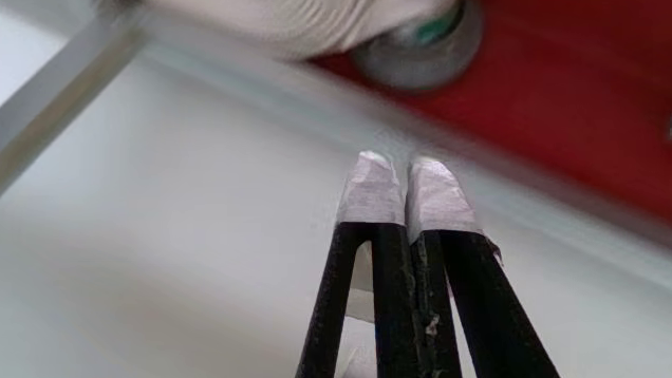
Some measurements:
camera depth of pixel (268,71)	49cm.
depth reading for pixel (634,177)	53cm.
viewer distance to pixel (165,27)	50cm.
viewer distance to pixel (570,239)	50cm.
